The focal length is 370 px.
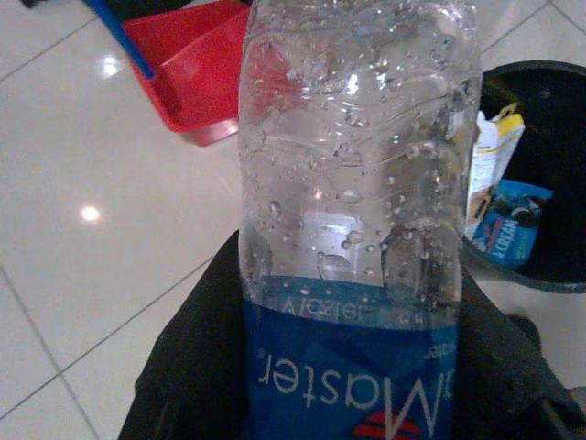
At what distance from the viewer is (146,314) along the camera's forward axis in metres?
0.629

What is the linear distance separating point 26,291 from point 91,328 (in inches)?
5.50

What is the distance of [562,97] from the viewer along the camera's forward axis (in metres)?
0.429

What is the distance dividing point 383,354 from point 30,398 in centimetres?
75.7

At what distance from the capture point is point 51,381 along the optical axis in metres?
0.613

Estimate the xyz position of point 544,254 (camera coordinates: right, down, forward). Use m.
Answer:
(0.344, 0.046, 0.505)

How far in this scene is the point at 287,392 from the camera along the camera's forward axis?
6.1 cm

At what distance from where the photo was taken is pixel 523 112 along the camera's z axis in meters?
0.466

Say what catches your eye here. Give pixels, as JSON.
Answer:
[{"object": "bin", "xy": [540, 174]}, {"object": "clear plastic water bottle", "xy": [358, 165]}]

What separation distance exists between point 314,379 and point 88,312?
0.688m

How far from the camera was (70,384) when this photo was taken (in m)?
0.610

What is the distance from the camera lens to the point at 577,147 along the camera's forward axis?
46.9cm

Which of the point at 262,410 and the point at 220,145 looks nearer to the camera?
the point at 262,410

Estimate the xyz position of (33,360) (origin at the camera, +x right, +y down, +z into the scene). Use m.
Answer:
(-0.438, 0.234, 0.621)

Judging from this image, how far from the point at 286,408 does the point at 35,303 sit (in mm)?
743

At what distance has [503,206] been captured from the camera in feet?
1.826

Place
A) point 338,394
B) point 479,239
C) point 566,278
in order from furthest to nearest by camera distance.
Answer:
point 479,239 > point 566,278 > point 338,394

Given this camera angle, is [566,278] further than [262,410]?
Yes
